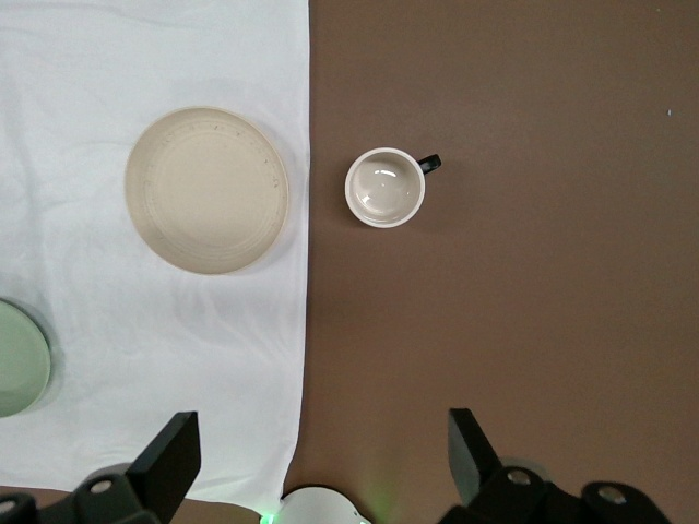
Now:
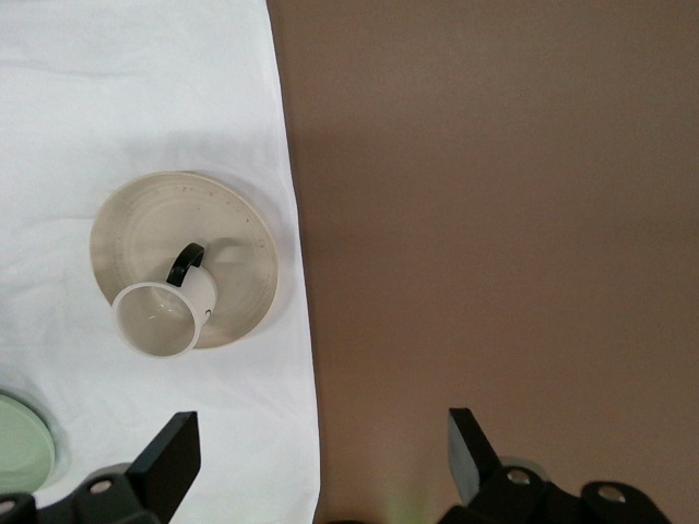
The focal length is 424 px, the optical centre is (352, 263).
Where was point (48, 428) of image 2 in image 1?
[49, 348]
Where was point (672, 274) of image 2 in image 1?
[633, 250]
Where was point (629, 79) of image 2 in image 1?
[596, 73]
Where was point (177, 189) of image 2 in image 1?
[210, 127]
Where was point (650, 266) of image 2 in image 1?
[614, 241]
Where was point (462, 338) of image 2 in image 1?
[445, 294]
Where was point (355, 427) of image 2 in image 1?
[338, 376]
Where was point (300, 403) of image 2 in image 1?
[290, 345]
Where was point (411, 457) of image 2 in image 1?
[388, 415]
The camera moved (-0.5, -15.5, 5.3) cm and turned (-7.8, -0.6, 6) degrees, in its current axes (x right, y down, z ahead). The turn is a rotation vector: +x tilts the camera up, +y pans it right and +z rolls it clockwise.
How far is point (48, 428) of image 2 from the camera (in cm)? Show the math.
Same point in image 1: (49, 348)
Lens distortion: small
Without the rotation = (49, 348) rotated by (7.8, 0.6, -6) degrees = (70, 319)
Parallax in y = 319 - 428 = -109 px
Pixels from centre = 319 - 263 = 56 px
Depth = (focal length · move down - pixels from centre · move ahead) / parallax = (424 · (-15.5) - 56 · 5.3) / (-109) = (-6572 - 296.8) / (-109) = -6868.8 / (-109) = 63.0 cm
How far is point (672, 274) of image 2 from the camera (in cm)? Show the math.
Same point in image 1: (633, 250)
Lens distortion: small
Without the rotation = (633, 250) rotated by (7.8, 0.6, -6) degrees = (639, 161)
Parallax in y = 161 - 274 = -113 px
Pixels from centre = 161 - 263 = -102 px
Depth = (focal length · move down - pixels from centre · move ahead) / parallax = (424 · (-15.5) - (-102) · 5.3) / (-113) = (-6572 - (-540.6)) / (-113) = -6031.4 / (-113) = 53.4 cm
